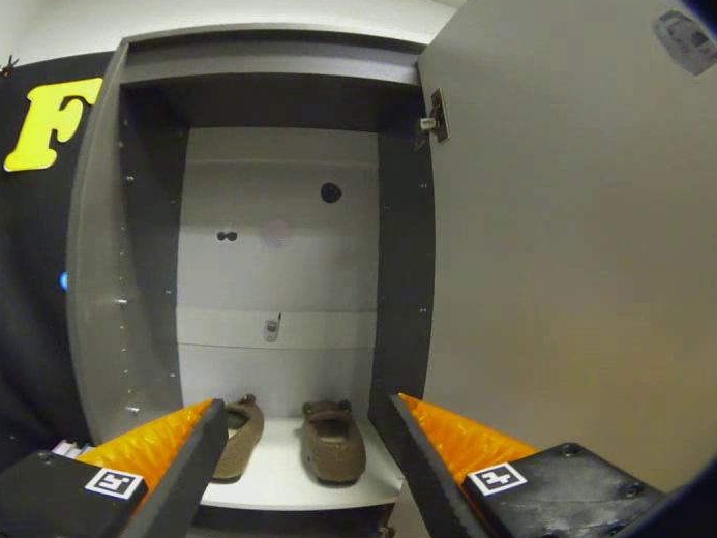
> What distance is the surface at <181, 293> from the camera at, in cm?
About 51.9cm
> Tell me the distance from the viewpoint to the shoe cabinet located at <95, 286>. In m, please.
About 0.260m
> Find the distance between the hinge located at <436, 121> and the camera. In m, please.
About 0.328m
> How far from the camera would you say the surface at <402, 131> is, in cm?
About 44.4cm
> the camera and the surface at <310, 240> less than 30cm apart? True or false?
False
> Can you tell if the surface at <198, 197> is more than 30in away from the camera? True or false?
False
